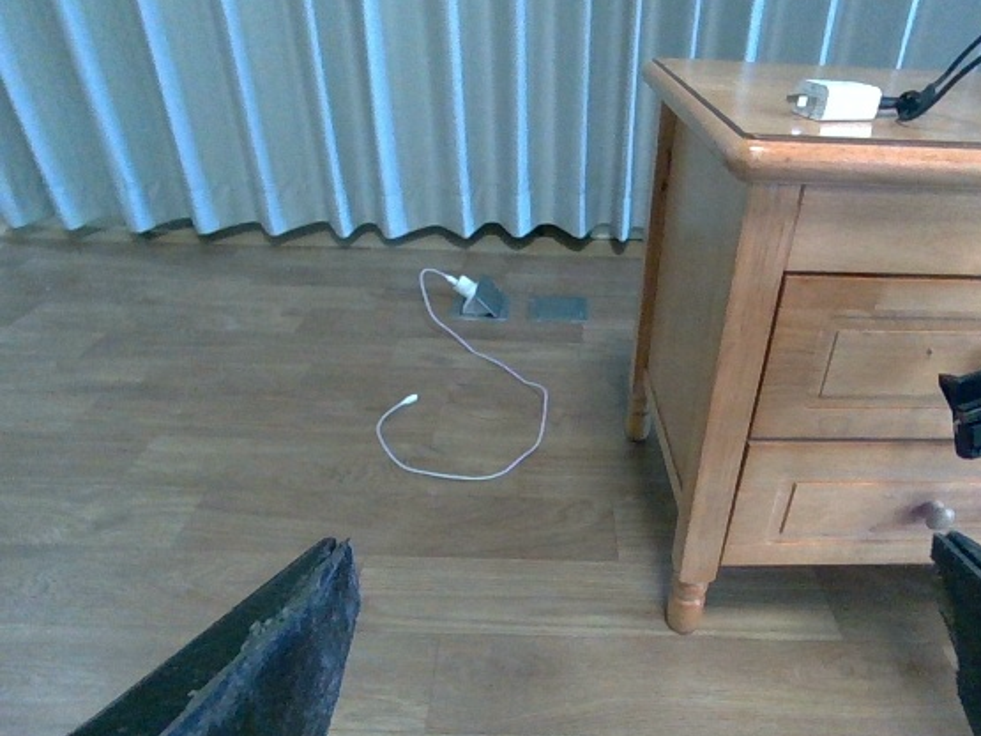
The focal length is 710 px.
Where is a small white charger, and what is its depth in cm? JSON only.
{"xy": [838, 99], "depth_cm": 49.7}
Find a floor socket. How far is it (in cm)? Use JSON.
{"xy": [481, 303], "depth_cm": 144.7}
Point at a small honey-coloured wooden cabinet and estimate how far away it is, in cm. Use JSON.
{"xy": [699, 310], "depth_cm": 62.7}
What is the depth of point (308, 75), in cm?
150.7
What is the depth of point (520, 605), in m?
0.792
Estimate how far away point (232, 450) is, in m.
1.026
